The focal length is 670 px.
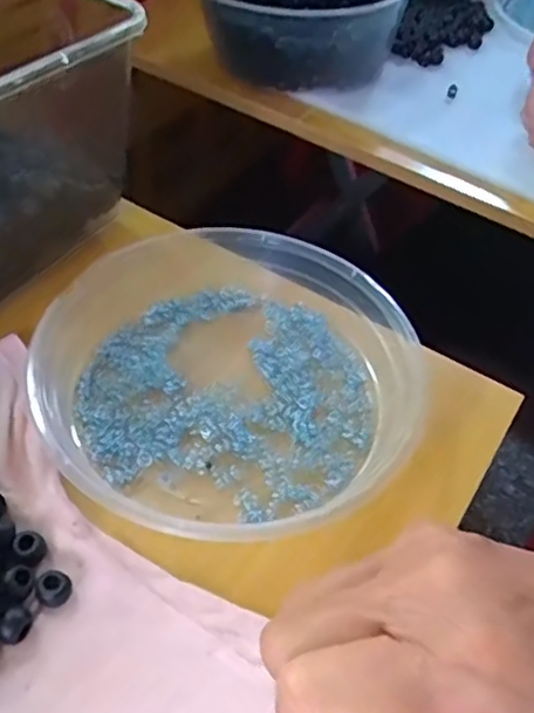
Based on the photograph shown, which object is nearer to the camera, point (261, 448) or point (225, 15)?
point (261, 448)

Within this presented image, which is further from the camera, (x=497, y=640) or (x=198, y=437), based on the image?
(x=198, y=437)

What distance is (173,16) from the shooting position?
85.8 cm

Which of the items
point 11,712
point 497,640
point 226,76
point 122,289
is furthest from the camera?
point 226,76

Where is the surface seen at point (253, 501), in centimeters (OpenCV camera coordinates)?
(-0.7, 7.3, 33.6)

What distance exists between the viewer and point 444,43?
760 millimetres

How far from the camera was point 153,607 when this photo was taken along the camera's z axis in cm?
30.0

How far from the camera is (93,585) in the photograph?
0.30 meters

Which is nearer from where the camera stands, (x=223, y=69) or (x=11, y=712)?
(x=11, y=712)

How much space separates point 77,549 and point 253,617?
88mm

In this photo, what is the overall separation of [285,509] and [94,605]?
0.330ft

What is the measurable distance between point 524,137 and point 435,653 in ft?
1.98

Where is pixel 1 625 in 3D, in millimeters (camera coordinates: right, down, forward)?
(-112, 114, 280)

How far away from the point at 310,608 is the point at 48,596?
16.1 centimetres

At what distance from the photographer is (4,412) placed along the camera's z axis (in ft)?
1.18

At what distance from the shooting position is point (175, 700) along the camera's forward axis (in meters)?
0.28

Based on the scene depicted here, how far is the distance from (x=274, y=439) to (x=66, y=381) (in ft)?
0.39

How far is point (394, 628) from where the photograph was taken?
0.17 m

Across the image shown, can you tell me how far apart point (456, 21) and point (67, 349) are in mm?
647

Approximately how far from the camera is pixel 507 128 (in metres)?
0.67

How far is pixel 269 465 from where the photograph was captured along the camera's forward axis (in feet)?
1.15

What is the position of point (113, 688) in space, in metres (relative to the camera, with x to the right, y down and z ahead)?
(-0.065, 0.140, 0.278)

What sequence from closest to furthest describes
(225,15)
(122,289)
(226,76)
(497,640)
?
(497,640) → (122,289) → (225,15) → (226,76)
